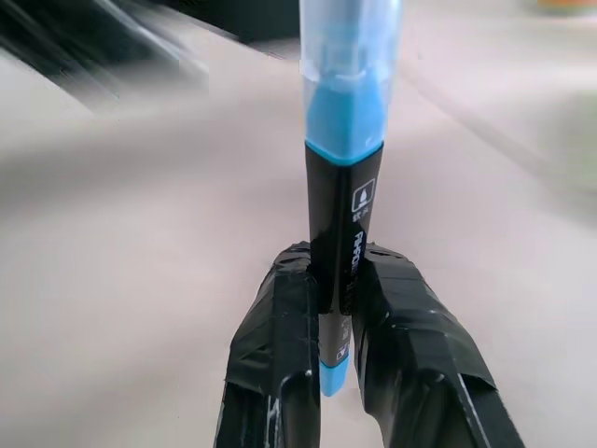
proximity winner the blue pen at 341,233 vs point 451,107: The blue pen at 341,233
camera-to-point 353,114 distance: 0.06 meters
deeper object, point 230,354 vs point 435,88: Point 435,88
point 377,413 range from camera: 0.07 meters
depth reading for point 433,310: 0.07 meters
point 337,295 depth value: 0.08 meters
